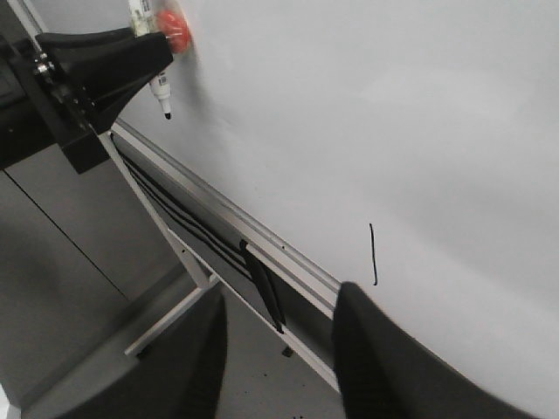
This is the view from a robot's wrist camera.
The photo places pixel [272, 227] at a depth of 43.8cm.
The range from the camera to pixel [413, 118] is 19.8cm.
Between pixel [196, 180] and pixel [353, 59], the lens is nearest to pixel [353, 59].
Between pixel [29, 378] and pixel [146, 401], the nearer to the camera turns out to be pixel [146, 401].
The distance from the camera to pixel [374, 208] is 26.9cm.
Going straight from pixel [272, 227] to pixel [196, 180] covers 14.5cm.
